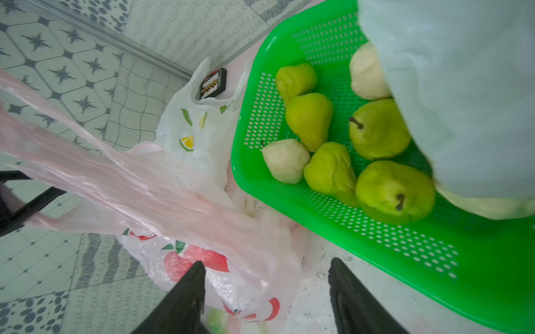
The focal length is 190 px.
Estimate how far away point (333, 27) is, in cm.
26.0
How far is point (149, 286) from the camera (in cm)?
62.5
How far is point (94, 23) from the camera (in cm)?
54.3
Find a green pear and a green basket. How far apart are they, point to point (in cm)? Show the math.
Green pear: at (394, 190), depth ≈ 16.8 cm
Green basket: at (461, 256), depth ≈ 17.0 cm
Gap in the image plane ≈ 8.4 cm
Depth gap = 17.0 - 16.8 = 0.2 cm
Total distance = √(gap in the image plane² + depth gap²) = √(8.4² + 0.2²) = 8.4 cm
